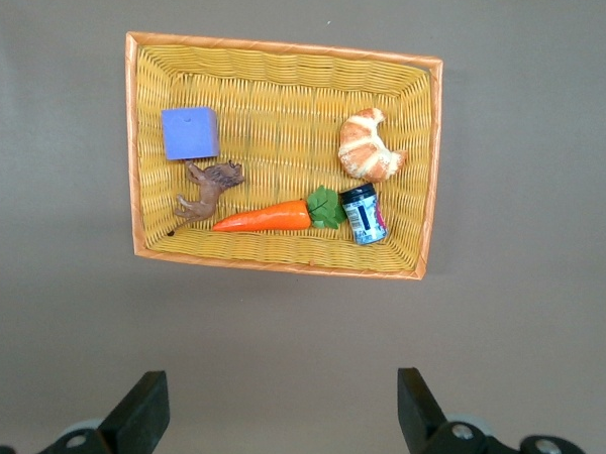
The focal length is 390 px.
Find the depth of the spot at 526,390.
roughly 23.5 inches
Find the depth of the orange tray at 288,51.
roughly 18.7 inches
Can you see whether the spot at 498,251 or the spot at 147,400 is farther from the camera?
the spot at 498,251
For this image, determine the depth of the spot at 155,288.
roughly 23.0 inches
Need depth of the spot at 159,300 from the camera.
roughly 23.1 inches
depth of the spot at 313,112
roughly 21.5 inches
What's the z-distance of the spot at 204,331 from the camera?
roughly 23.3 inches
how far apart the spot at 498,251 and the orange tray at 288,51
roughly 15.9 inches
